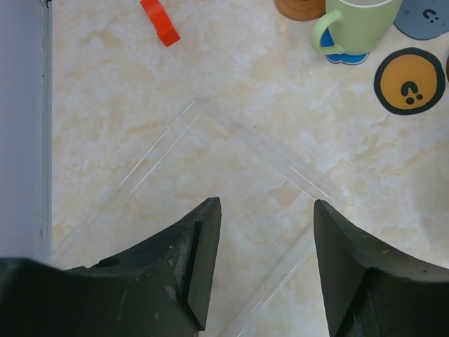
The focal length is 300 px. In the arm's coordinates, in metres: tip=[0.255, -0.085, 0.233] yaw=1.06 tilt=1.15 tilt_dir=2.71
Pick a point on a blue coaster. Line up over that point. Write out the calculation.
Blue coaster: at (345, 56)
Where the gripper would land: (295, 234)
Offset right in the picture ~ 0.072 m
Offset up in the picture ~ 0.226 m
Picture right, in the arm's axes = (cos(yaw), sin(yaw)) = (cos(1.06), sin(1.06)) = (0.489, 0.872)
Picture up, in the arm's axes = (-sin(yaw), cos(yaw)) = (-0.872, 0.489)
Move = offset right * picture right + offset up * picture up = 0.072 * (0.489, 0.872) + 0.226 * (-0.872, 0.489) = (-0.162, 0.173) m
Goal = tip + move = (0.255, -0.085) + (-0.162, 0.173) = (0.093, 0.088) m
Length of the move = sqrt((-0.162)**2 + 0.173**2) = 0.237 m
Lined up before moving (within 0.02 m)? 0.237 >= 0.02, so no
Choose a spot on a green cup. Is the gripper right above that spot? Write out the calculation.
Green cup: at (359, 24)
Where the gripper would land: (295, 234)
Offset right in the picture ~ 0.079 m
Offset up in the picture ~ 0.211 m
Picture right, in the arm's axes = (cos(yaw), sin(yaw)) = (cos(1.06), sin(1.06)) = (0.489, 0.872)
Picture up, in the arm's axes = (-sin(yaw), cos(yaw)) = (-0.872, 0.489)
Move = offset right * picture right + offset up * picture up = 0.079 * (0.489, 0.872) + 0.211 * (-0.872, 0.489) = (-0.145, 0.172) m
Goal = tip + move = (0.255, -0.085) + (-0.145, 0.172) = (0.110, 0.087) m
Length of the move = sqrt((-0.145)**2 + 0.172**2) = 0.225 m
Lined up (within 0.02 m)? 0.225 >= 0.02, so no
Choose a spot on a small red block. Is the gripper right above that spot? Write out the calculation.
Small red block: at (159, 22)
Where the gripper would land: (295, 234)
Offset right in the picture ~ -0.189 m
Offset up in the picture ~ 0.305 m
Picture right, in the arm's axes = (cos(yaw), sin(yaw)) = (cos(1.06), sin(1.06)) = (0.489, 0.872)
Picture up, in the arm's axes = (-sin(yaw), cos(yaw)) = (-0.872, 0.489)
Move = offset right * picture right + offset up * picture up = -0.189 * (0.489, 0.872) + 0.305 * (-0.872, 0.489) = (-0.358, -0.016) m
Goal = tip + move = (0.255, -0.085) + (-0.358, -0.016) = (-0.103, -0.101) m
Length of the move = sqrt((-0.358)**2 + (-0.016)**2) = 0.358 m
Lined up (within 0.02 m)? 0.358 >= 0.02, so no
